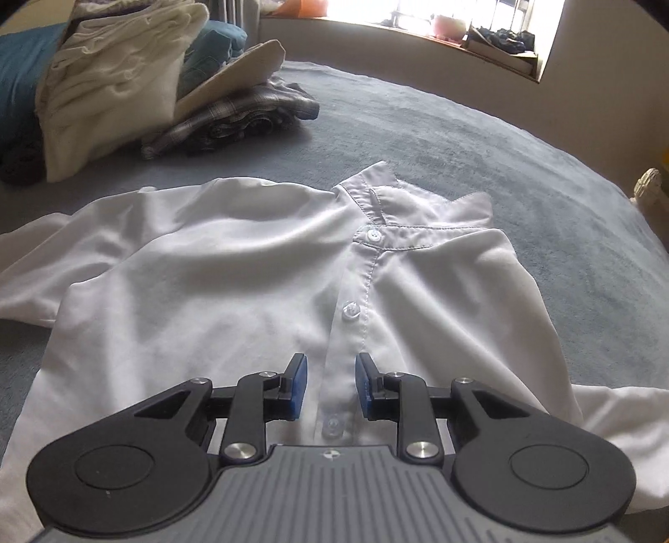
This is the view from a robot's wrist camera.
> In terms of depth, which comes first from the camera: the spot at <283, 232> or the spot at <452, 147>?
spot at <283, 232>
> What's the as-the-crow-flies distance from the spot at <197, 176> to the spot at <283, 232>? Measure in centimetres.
14.8
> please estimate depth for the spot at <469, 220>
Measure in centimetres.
26.2
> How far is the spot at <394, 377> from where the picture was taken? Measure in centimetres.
9.8
